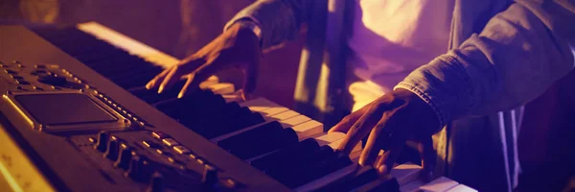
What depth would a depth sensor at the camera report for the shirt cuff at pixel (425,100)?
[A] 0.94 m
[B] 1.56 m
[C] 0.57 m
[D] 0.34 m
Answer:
[A]
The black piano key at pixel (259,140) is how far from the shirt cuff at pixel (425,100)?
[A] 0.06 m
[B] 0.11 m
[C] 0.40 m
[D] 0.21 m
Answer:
[D]
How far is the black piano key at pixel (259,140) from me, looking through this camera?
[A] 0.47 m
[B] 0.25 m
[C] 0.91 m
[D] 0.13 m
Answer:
[C]
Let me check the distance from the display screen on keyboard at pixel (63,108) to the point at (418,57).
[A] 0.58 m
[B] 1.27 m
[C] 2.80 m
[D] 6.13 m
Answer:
[A]
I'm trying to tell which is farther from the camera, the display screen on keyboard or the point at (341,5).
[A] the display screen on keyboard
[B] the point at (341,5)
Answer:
[B]
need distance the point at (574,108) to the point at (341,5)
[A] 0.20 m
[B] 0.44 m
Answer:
[B]
